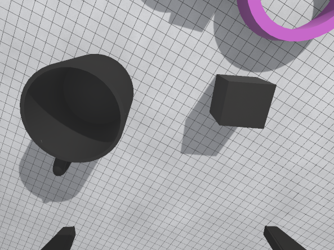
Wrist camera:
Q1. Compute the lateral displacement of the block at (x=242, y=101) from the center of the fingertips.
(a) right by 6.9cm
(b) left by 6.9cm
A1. (a) right by 6.9cm

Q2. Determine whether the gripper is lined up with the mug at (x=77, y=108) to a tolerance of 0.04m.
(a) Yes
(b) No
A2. (b) No

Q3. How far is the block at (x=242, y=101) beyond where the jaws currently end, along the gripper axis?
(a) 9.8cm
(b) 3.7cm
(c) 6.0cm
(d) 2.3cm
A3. (a) 9.8cm

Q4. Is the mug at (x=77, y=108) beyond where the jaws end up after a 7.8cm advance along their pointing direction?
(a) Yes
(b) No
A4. (a) Yes

